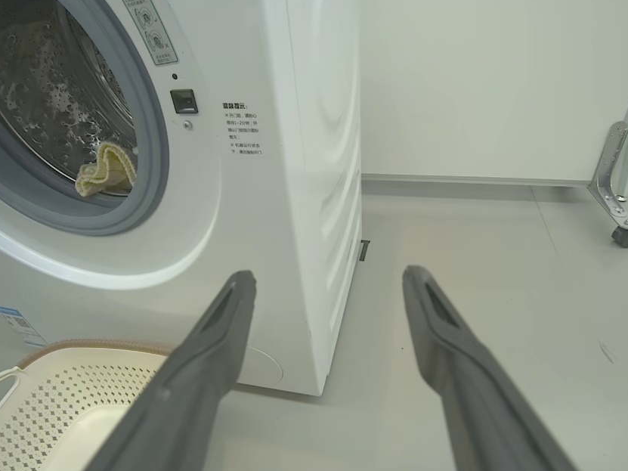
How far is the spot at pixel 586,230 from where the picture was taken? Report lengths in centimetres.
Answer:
89.7 centimetres.
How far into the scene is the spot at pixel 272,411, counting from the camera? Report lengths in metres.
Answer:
0.600 metres.
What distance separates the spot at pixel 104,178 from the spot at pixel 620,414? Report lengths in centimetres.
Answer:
82.5 centimetres.
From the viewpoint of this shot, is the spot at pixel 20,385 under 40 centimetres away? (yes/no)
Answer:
No.
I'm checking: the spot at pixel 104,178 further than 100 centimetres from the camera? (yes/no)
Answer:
No.
